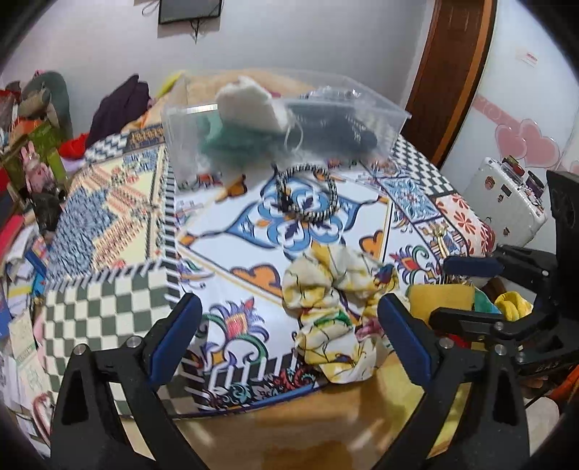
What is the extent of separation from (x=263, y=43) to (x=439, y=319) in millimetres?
1742

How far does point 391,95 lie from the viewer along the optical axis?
5.914 feet

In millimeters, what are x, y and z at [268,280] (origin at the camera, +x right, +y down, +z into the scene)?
(-14, 31, 145)

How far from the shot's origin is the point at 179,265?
14.2cm

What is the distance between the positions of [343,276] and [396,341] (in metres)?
0.05

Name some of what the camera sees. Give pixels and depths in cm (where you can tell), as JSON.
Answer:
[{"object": "clear plastic box", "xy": [275, 123]}, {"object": "patterned bedcover", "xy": [224, 224], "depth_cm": 16.9}, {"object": "black-and-white striped hair band", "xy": [311, 193]}, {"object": "white suitcase", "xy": [507, 203]}, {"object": "yellow floral scrunchie", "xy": [335, 318], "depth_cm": 11.4}]

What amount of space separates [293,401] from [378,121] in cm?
26.1

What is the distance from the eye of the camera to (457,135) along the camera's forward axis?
39.27 inches

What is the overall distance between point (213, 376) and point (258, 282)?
2.69 inches

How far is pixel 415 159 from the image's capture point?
29.4cm

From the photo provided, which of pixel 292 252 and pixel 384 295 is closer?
pixel 384 295

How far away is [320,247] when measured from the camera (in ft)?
0.43

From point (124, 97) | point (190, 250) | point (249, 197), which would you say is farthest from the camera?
point (124, 97)

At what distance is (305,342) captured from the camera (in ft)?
0.35

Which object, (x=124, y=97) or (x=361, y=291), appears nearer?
(x=361, y=291)

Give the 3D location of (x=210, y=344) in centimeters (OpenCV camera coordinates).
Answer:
(-4.7, 6.5, 11.3)

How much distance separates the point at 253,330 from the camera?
0.403 ft

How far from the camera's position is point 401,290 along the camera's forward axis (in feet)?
0.49
